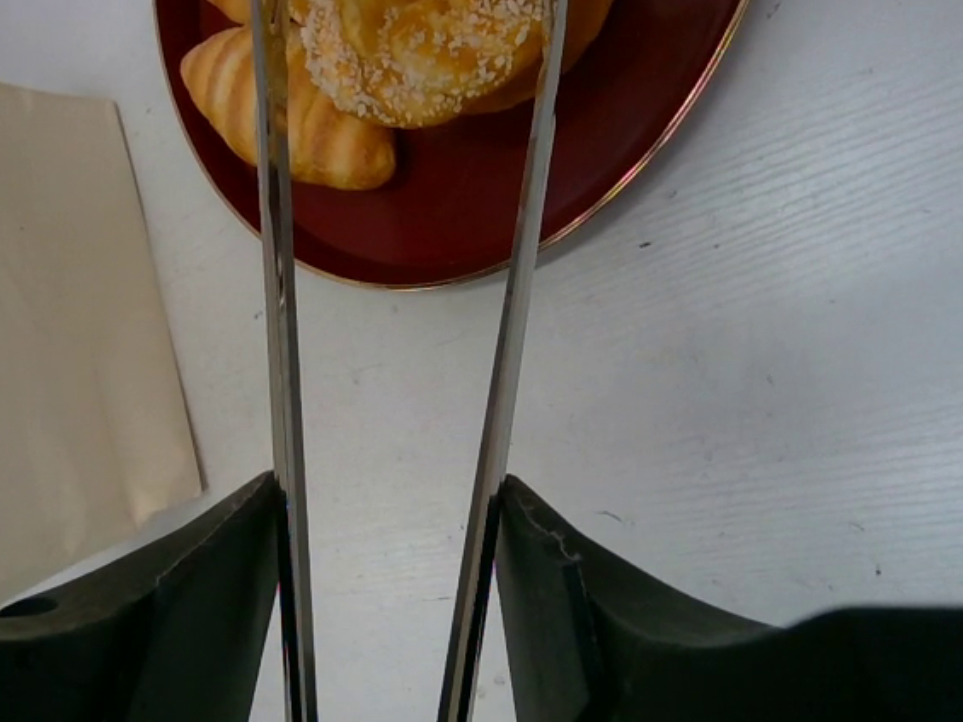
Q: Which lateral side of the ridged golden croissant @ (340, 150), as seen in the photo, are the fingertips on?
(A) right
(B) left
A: A
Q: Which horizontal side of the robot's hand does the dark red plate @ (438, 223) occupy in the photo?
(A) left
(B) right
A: B
